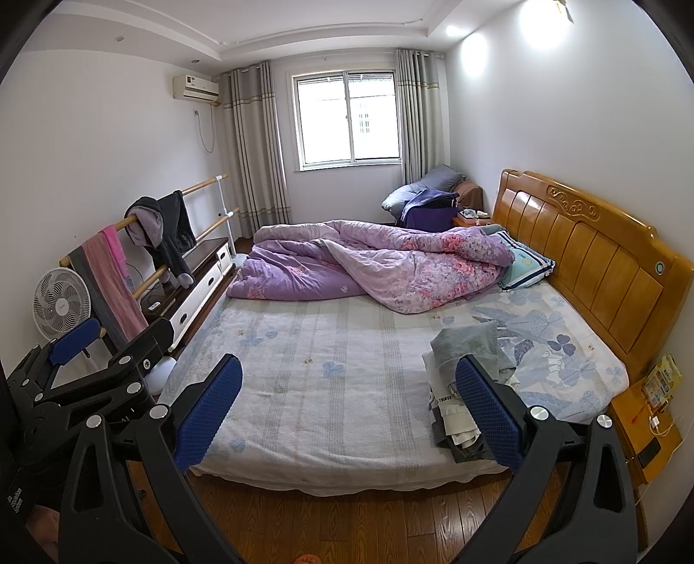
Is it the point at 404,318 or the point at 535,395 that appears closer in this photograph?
the point at 535,395

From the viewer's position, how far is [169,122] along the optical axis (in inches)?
75.62

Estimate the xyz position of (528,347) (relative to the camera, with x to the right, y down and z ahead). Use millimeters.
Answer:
(779, 279, 937)

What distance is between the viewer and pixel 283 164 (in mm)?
3299

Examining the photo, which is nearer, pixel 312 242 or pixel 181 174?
pixel 312 242

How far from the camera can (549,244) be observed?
1307 mm

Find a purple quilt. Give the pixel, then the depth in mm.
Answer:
(369, 265), 1371 mm

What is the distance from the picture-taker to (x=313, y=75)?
2.769 meters

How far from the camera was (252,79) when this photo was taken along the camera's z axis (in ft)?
8.500

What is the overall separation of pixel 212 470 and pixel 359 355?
739 millimetres

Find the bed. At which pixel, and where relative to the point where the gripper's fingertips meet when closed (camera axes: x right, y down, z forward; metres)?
(330, 369), offset (-0.063, 0.291, 0.851)

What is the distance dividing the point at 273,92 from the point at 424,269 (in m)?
3.054

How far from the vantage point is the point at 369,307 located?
1310mm

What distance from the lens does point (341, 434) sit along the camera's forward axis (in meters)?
0.743

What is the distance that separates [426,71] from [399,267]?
3068 mm

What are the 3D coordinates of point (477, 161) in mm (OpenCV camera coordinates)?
(1421, -1314, 2475)

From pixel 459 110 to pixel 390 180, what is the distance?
1357 mm

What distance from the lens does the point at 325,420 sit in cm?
78.8

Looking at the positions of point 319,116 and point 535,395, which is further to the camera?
point 319,116
